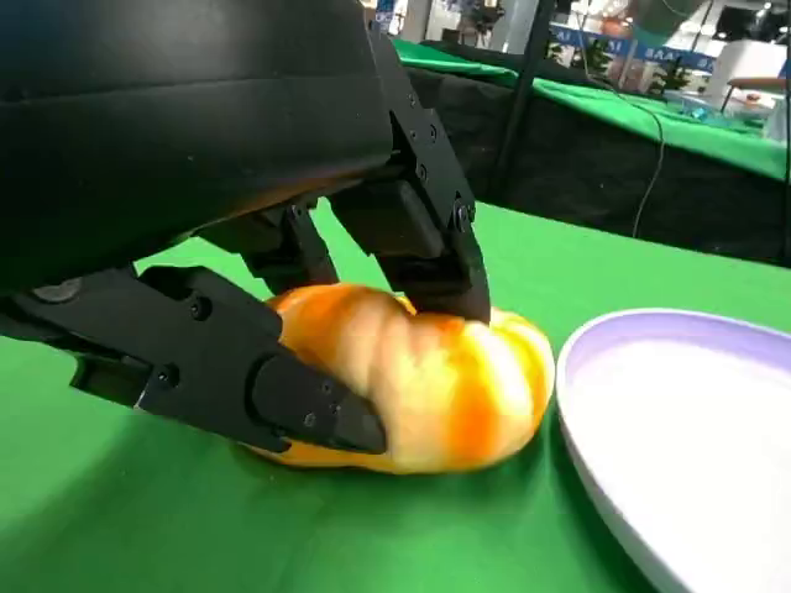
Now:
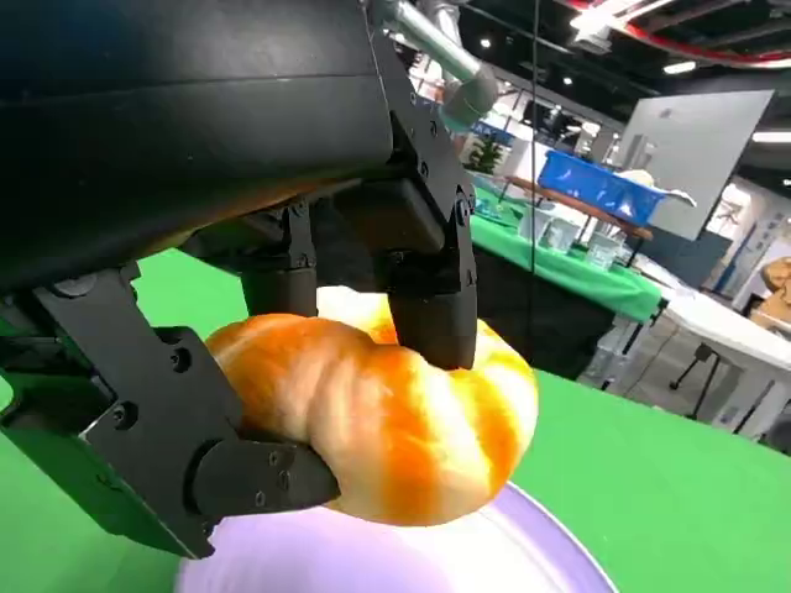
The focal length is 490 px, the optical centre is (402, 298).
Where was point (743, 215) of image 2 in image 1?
out of view
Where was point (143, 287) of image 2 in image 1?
hidden
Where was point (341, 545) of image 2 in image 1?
[688, 421]
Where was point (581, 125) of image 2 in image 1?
out of view
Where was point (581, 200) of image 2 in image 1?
out of view
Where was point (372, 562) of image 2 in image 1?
[730, 441]
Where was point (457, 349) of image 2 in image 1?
moved
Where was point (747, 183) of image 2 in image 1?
out of view
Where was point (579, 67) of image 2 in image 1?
out of view
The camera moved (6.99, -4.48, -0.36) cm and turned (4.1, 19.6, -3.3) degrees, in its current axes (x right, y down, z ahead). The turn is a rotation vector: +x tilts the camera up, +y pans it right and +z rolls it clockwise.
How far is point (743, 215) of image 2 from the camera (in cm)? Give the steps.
Same point in image 1: out of view, so can't triangulate
Estimated depth: about 498.9 cm
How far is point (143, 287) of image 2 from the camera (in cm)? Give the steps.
Same point in image 1: hidden, so can't triangulate
Estimated depth: about 39.1 cm
